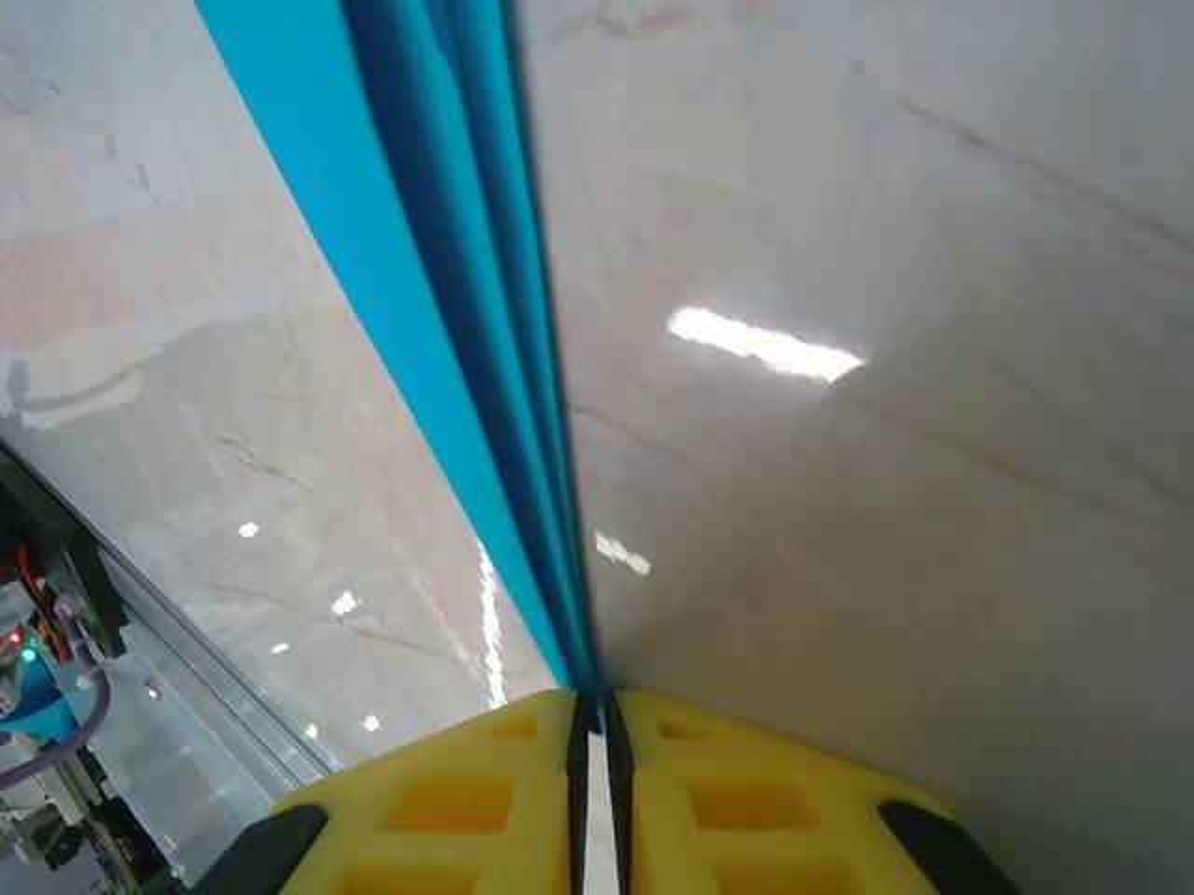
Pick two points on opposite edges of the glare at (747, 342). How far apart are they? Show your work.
Actual size: about 1.5 cm
Edge pixels: (671, 319), (846, 372)
Apparent size = sqrt((846 - 671)^2 + (372 - 319)^2) = 183 px
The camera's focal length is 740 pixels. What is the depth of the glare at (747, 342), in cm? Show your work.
Distance from the camera = focal length * actual size / apparent size = 740 * 1.5 / 183 = 6.1 cm
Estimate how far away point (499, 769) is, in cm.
7.0
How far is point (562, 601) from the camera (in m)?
0.088
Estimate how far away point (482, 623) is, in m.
0.108
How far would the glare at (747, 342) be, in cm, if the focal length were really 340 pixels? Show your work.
Distance from the camera = focal length * actual size / apparent size = 340 * 1.5 / 183 = 2.8 cm
